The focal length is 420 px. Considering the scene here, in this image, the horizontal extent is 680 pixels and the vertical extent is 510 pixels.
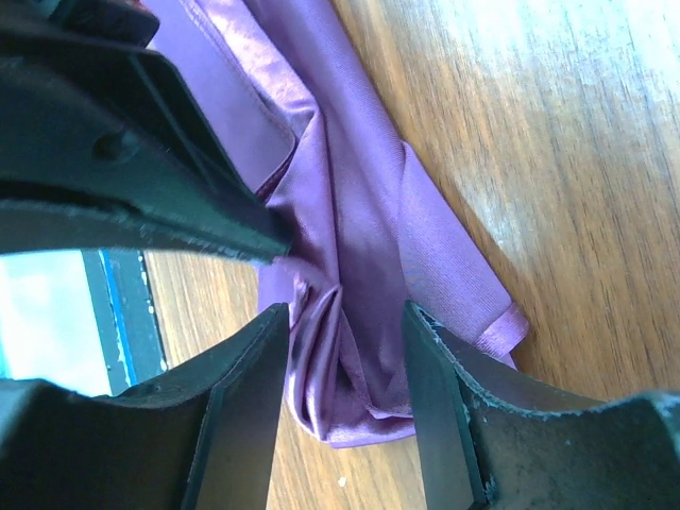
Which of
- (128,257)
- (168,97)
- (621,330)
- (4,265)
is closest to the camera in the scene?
(621,330)

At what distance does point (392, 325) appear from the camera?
153mm

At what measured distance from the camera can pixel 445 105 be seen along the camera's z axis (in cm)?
13.6

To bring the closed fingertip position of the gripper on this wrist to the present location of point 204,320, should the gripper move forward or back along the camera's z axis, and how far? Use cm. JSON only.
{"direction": "forward", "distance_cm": 11.0}

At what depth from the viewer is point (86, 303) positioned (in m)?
0.387

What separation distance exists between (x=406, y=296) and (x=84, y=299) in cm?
36.1

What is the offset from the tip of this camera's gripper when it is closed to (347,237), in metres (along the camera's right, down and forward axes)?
(0.001, -0.027, 0.010)

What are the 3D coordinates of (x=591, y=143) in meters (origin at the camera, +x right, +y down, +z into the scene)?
(0.065, -0.031, 0.111)

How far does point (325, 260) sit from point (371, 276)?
0.018m

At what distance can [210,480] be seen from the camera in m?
0.067

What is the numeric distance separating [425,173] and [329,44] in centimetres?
6.1

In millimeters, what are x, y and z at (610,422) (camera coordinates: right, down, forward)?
(23, 14, 37)

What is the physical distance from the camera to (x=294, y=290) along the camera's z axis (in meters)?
0.160

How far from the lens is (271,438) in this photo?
114mm

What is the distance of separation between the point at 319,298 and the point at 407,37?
3.78 inches

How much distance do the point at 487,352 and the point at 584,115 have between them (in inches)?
2.83

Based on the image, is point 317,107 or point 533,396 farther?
point 317,107

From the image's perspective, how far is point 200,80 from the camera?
207 millimetres

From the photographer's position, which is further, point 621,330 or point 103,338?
point 103,338

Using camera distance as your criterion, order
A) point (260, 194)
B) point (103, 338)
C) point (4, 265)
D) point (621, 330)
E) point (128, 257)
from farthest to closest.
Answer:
point (4, 265) > point (103, 338) > point (128, 257) > point (260, 194) > point (621, 330)

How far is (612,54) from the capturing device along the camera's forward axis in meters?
0.105

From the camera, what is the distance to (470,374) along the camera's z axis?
83 mm

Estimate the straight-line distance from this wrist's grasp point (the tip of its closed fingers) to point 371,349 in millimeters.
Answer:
20

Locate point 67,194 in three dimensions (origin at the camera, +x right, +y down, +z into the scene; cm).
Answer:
(-6.6, -1.6, 9.7)

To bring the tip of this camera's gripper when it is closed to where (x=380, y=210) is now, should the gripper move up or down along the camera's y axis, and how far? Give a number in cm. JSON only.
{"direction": "up", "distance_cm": 3.6}

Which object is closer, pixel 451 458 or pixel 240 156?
pixel 451 458

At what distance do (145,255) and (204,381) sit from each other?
0.257 meters
